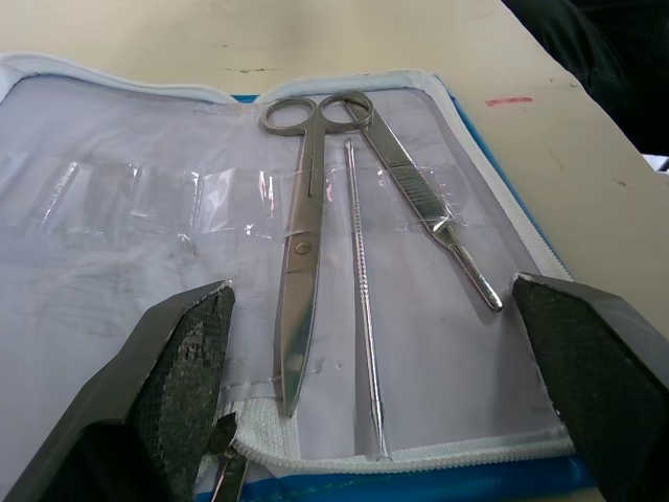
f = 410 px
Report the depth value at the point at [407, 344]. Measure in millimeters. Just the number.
93

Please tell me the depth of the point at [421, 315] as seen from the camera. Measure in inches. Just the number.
3.9

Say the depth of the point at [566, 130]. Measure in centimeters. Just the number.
15.8

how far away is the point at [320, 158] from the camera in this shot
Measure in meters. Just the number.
0.139

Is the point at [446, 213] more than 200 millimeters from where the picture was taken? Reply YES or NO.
NO

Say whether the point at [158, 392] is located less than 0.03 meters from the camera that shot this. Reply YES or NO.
NO

